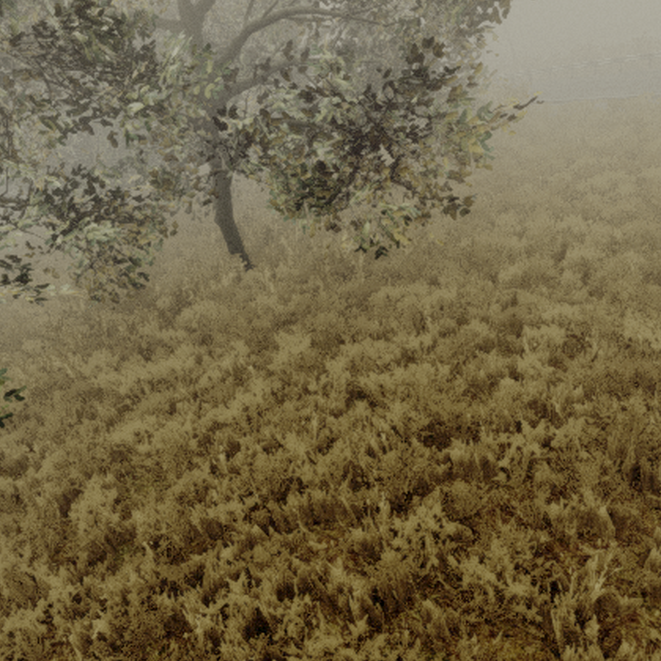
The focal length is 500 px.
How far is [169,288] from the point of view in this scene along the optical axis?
1137 centimetres

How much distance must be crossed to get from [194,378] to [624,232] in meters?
7.41

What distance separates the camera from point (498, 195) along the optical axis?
41.8 feet

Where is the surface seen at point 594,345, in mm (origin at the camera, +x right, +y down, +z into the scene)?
(3039, 187, 6117)

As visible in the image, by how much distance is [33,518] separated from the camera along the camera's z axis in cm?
486

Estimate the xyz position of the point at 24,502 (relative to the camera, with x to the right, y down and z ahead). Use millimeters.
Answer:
(-3610, 2031, 5614)

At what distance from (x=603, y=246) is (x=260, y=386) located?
595cm

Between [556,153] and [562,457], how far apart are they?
1195cm

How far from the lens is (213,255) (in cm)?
1328

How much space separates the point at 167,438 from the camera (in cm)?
546

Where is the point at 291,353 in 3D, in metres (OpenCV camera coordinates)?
(-0.56, 0.33, 6.98)

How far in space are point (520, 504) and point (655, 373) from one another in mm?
1917

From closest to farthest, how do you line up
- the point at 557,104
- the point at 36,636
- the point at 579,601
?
the point at 579,601 → the point at 36,636 → the point at 557,104

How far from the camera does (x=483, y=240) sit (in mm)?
9457

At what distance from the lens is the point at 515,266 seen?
26.7ft

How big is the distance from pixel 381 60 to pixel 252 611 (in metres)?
11.9

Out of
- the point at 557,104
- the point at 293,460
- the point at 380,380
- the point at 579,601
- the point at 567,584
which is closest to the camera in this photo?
the point at 579,601

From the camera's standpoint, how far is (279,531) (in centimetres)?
489

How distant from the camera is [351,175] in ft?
25.5

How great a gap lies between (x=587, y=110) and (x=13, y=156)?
21.7 meters

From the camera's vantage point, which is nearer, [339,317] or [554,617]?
[554,617]

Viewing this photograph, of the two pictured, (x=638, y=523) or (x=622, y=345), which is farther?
(x=622, y=345)
